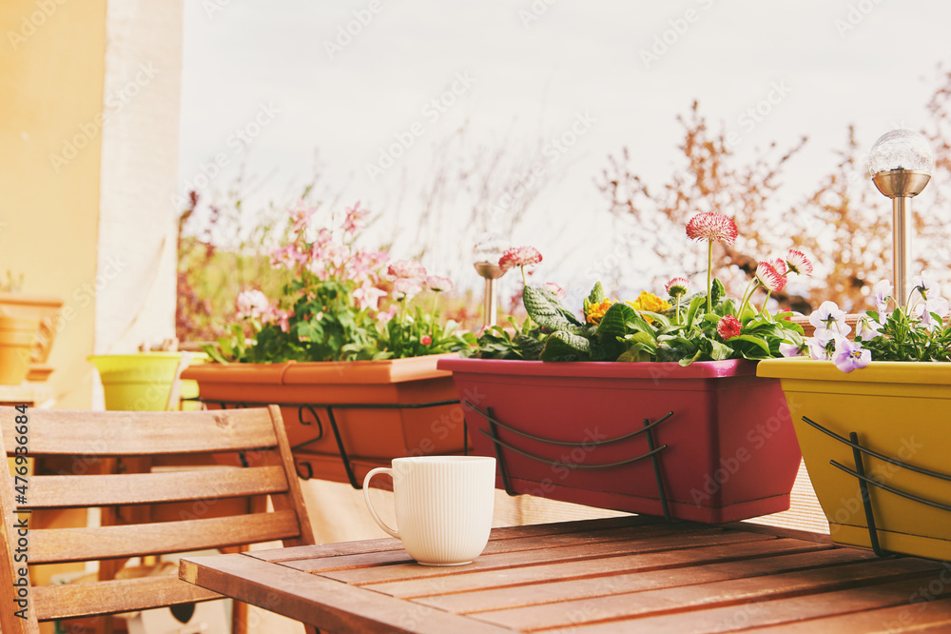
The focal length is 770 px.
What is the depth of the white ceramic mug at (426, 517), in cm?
69.4
